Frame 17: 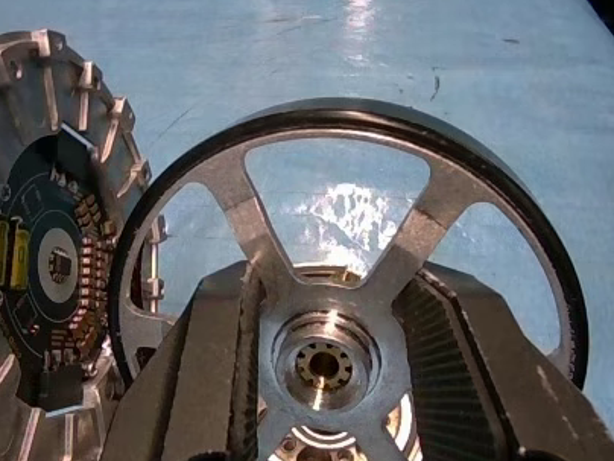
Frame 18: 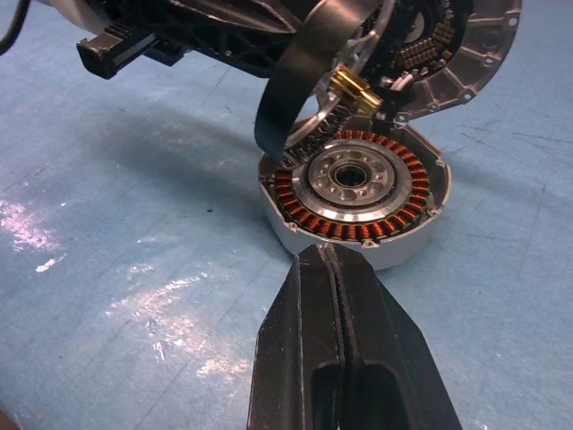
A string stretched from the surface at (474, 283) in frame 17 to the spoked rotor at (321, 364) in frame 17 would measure three centimetres.
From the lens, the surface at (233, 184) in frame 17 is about nine centimetres away.
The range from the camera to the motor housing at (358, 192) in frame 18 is seventeen centimetres.
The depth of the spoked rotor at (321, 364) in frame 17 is ten centimetres.
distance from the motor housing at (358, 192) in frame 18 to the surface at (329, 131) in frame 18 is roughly four centimetres
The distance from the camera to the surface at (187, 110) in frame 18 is twenty-seven centimetres.
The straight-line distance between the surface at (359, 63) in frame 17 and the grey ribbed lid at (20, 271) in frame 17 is twenty-nine centimetres.
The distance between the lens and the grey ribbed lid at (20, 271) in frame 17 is eleven centimetres.
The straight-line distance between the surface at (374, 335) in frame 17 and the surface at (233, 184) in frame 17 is three centimetres.
